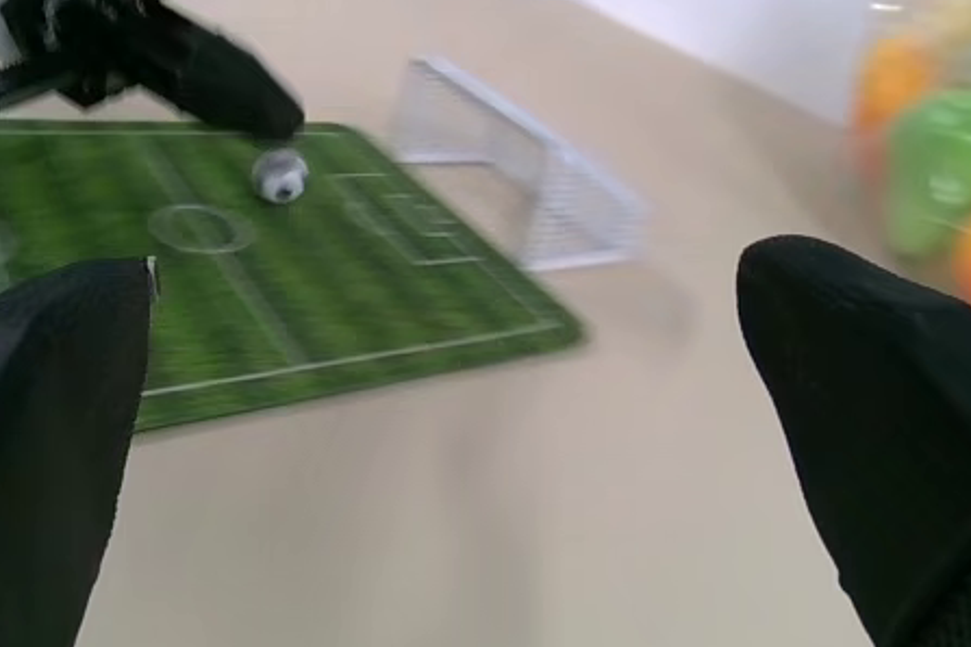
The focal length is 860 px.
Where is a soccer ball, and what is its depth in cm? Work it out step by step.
Position in the image: (281, 176)
Opposite edges: (250, 175), (307, 175)
Apparent size = 307 - 250 = 57 px
Physical size ≈ 2.4 cm
Depth = focal length * physical size / apparent size = 860 * 2.4 / 57 = 36.2 cm
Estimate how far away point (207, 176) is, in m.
0.36
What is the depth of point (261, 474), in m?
0.22
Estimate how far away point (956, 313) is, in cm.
7.1
